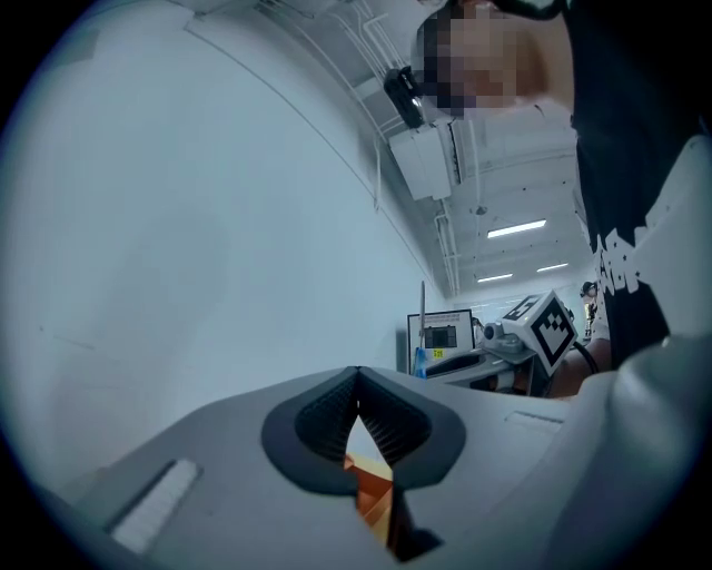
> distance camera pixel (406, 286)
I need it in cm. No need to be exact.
Close to 163 centimetres.
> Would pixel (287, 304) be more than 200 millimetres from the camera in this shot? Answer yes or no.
yes
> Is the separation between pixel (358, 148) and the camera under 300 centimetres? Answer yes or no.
yes
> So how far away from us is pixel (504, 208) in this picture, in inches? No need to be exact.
It's roughly 117 inches from the lens.
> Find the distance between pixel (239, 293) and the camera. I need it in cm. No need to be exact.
Looks like 38 centimetres.
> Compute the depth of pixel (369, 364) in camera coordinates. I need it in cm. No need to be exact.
Estimated at 81 centimetres.
